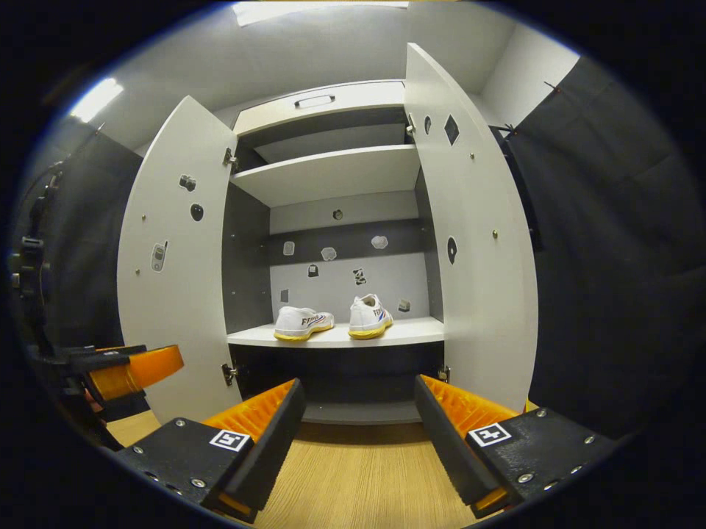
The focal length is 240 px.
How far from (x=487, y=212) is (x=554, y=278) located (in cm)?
81.1

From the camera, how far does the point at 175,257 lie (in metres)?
0.33

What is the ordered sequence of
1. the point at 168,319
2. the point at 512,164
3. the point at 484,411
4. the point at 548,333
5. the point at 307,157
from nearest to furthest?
the point at 484,411, the point at 168,319, the point at 307,157, the point at 548,333, the point at 512,164

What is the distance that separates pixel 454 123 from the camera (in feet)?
0.73

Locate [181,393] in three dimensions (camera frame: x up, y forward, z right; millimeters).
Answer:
(-257, 269, -307)

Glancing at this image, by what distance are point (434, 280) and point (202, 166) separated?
0.64 meters

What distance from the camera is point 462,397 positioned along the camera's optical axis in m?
0.10

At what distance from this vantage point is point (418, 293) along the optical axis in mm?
707

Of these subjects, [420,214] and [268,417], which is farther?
[420,214]

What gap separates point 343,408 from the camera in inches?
17.04

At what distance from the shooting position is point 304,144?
63.1 centimetres

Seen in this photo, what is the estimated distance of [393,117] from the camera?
529 millimetres

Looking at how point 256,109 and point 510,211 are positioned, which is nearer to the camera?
point 510,211

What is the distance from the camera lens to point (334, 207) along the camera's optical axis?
765 millimetres

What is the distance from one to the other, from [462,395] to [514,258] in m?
0.13

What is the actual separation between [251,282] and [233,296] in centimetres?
10.8

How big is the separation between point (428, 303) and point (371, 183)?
455mm

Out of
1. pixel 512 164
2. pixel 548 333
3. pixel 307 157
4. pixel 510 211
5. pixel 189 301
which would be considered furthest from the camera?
pixel 512 164

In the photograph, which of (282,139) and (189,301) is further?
(282,139)

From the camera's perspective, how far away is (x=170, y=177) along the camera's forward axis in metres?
0.30

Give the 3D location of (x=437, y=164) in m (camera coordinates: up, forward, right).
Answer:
(0.196, 0.351, 0.144)

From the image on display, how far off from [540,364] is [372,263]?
845 mm

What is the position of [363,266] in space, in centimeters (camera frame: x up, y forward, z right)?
(-0.7, 73.4, 3.3)
